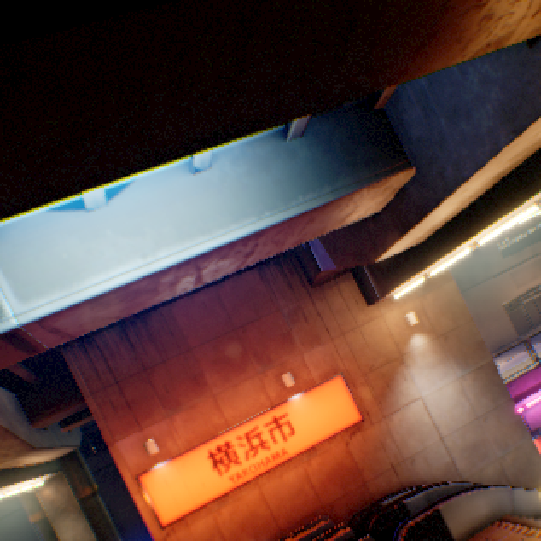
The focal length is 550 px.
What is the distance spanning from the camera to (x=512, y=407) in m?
17.5

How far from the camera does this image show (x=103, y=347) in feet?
51.9

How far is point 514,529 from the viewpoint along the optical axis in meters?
10.9

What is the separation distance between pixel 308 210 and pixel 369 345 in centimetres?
865

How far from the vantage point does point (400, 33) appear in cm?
559

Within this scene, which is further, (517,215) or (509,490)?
(509,490)

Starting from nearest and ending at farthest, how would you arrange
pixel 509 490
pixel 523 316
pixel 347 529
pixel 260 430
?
pixel 509 490 → pixel 347 529 → pixel 260 430 → pixel 523 316

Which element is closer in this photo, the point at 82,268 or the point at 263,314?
the point at 82,268

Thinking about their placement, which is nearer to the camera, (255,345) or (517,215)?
(517,215)

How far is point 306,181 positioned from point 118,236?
3266 millimetres

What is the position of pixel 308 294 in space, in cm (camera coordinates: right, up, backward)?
(123, -83, -1739)

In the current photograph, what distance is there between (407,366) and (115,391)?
9.03 m

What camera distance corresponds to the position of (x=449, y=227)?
1230cm

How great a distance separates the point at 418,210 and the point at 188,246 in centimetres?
446

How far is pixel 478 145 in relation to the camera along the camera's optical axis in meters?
8.59

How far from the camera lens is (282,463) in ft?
50.6

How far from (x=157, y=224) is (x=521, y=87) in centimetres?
558

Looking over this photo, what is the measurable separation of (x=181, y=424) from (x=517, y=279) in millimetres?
41332

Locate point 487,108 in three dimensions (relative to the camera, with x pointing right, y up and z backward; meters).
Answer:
(3.13, 2.26, -8.21)

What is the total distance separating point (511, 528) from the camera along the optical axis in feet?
36.2

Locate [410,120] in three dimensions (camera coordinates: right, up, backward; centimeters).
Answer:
(246, 251, -996)

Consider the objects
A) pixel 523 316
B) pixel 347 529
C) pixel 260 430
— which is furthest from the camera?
pixel 523 316

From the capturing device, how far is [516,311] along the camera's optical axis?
49463 millimetres
